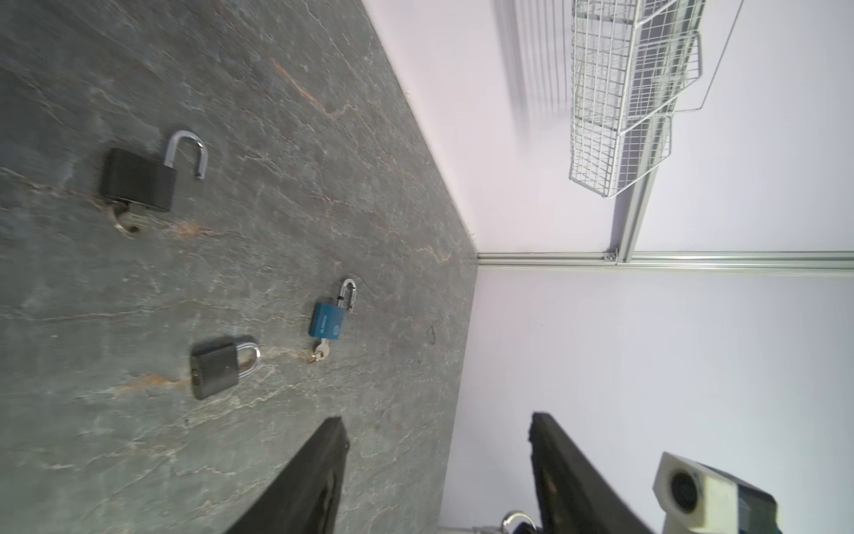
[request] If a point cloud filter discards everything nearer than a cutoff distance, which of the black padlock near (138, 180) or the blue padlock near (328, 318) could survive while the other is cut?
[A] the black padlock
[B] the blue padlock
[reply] B
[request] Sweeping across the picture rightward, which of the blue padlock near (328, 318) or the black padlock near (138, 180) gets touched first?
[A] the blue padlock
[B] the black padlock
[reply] B
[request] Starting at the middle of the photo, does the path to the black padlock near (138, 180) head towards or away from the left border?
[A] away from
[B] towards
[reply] B
